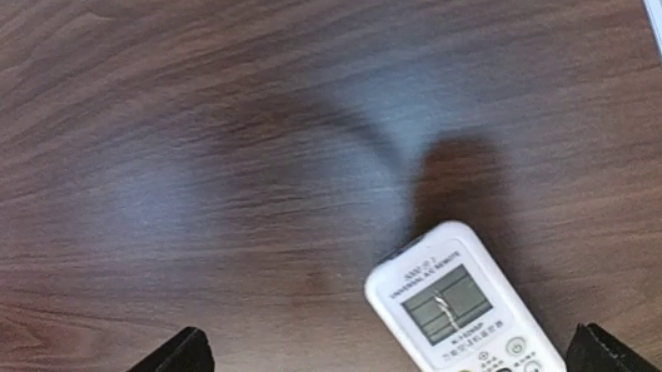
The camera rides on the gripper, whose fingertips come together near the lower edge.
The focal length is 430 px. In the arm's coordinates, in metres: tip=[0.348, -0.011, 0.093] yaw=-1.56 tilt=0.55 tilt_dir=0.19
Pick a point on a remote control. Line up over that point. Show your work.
Remote control: pixel (441, 293)
Spot straight below the gripper: (408, 292)
Gap right in the image ≈ 0.013 m
Gap up in the image ≈ -0.001 m
Image right, in the arm's axes = (cos(yaw), sin(yaw)) = (cos(-1.56), sin(-1.56)) = (0.011, -1.000)
Image up, in the arm's axes = (-sin(yaw), cos(yaw)) = (1.000, 0.011)
Move = gap right * image right + gap up * image up = 0.013 * (0.011, -1.000) + (-0.001) * (1.000, 0.011) = (-0.001, -0.013) m
Target = tip + move = (0.348, -0.011) + (-0.001, -0.013) = (0.347, -0.024) m
Distance to move = sqrt((-0.001)^2 + (-0.013)^2) = 0.013 m
Lined up to begin with (within 0.02 m)? 0.013 < 0.02, so yes
